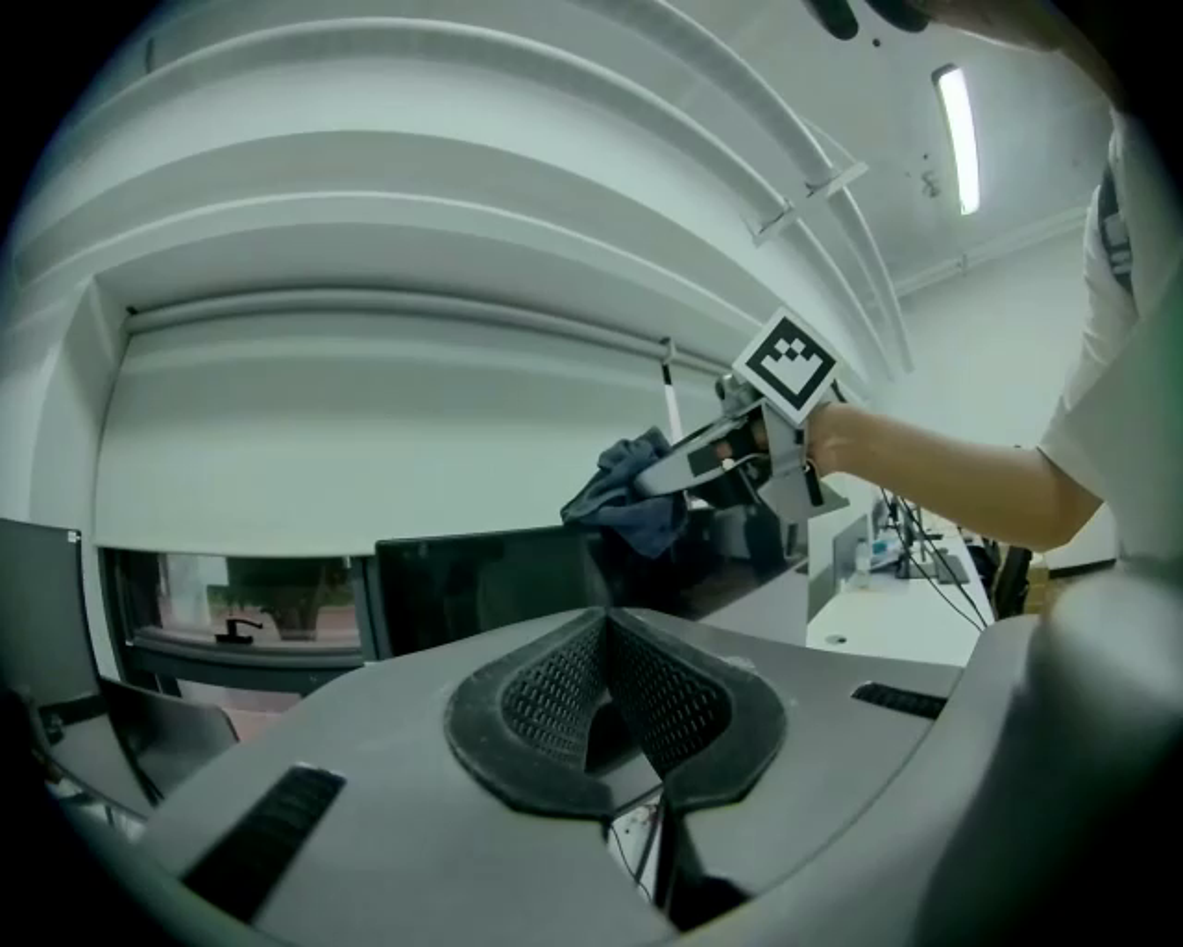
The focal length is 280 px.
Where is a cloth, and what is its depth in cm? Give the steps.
Pixel: (647, 524)
Endpoints: (597, 465), (682, 527)
Apparent span = sqrt((682 - 597)^2 + (527 - 465)^2) = 105 px
True span ≈ 9.4 cm
Distance = focal length * true span / apparent span = 280 * 9.4 / 105 = 25.1 cm
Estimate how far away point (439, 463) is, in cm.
55.4
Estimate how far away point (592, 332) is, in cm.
79.0
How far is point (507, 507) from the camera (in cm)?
61.1
